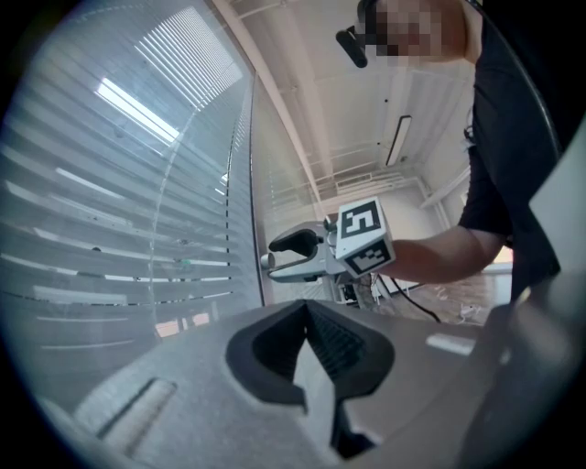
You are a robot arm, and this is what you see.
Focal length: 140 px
[INFO] which nearer the spot at pixel (x=278, y=139) or the spot at pixel (x=194, y=205): The spot at pixel (x=194, y=205).
[INFO] camera range to the spot at pixel (x=408, y=201): 3.06 meters.
[INFO] the spot at pixel (x=244, y=116) z distance from camera: 0.35 meters.
[INFO] the spot at pixel (x=344, y=183) distance to camera: 3.49 meters.
[INFO] the spot at pixel (x=412, y=208) distance from viewpoint: 3.01 meters.
[INFO] the spot at pixel (x=278, y=139) to the spot at pixel (x=346, y=166) straight line: 3.06 meters.
